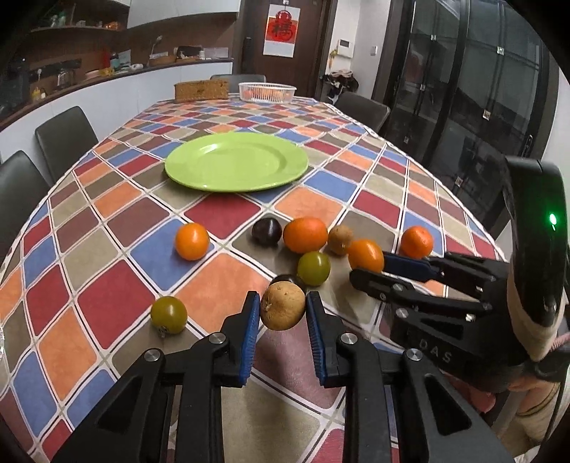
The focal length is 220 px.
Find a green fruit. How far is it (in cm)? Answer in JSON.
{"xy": [313, 269], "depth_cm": 17.0}
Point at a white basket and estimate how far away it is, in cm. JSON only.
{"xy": [252, 92], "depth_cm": 76.1}
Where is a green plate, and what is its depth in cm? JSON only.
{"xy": [232, 161], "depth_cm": 31.7}
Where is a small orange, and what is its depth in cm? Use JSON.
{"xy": [192, 238], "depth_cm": 17.1}
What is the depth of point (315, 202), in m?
0.269
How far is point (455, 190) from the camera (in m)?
1.042
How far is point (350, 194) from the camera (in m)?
0.297
